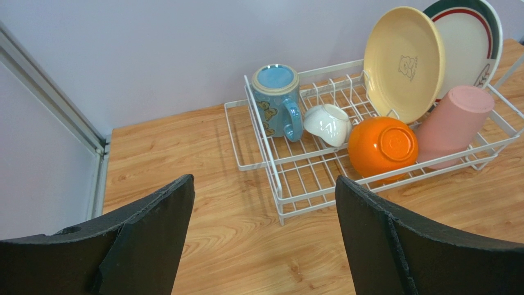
Which vertical line of a 3x3 composition grid lies farther from the cream-yellow plate at (404,57): left or right?
Left
If you read the image row by row starting at the top edge, which of the pink tumbler or the blue mug comes up first?
The blue mug
For a person standing opposite the camera and facing it, which side of the pink tumbler is the blue mug on from their point of view, left or right?
Right
From the camera's view, does the pink tumbler add to the count of things on the gripper's right side?
Yes
Which side edge of the frame is the orange bowl at (382,146) farthest from: left or right?
Left
